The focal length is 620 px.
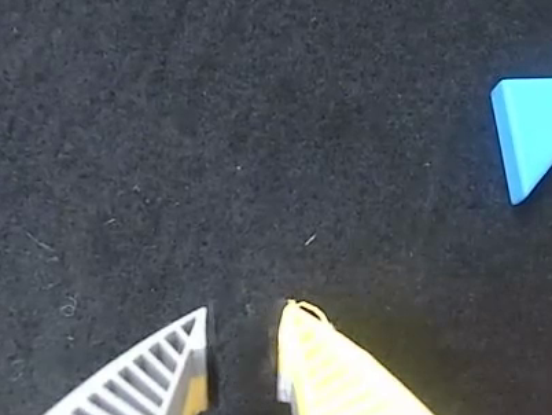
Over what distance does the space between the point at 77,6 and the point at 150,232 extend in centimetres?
7.2

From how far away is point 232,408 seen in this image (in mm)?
148

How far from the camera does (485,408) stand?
15.2 cm

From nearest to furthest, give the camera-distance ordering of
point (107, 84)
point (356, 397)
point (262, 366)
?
point (356, 397), point (262, 366), point (107, 84)

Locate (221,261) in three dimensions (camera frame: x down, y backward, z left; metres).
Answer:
(0.014, -0.160, 0.014)

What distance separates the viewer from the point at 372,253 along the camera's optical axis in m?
0.163

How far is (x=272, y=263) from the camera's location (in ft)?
0.526

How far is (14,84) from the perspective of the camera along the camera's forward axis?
0.172 metres

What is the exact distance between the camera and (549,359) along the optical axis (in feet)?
0.517

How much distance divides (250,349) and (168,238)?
0.117 feet

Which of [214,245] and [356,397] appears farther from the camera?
[214,245]

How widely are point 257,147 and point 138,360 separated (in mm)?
77

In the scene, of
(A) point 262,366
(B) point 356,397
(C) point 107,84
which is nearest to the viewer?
(B) point 356,397

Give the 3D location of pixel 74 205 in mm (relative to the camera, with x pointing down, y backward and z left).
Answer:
(-1, -162, 53)

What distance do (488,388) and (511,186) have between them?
0.175ft

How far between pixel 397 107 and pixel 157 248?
3.03 inches

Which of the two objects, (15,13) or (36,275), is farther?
(15,13)

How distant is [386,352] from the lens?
15.5cm

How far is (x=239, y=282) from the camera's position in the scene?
0.158m

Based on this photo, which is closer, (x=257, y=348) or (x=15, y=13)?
(x=257, y=348)

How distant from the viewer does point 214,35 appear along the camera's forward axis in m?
0.181

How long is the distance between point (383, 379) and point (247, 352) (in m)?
0.050

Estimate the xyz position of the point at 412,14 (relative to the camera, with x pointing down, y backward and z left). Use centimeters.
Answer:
(-5.6, -18.8, -4.0)
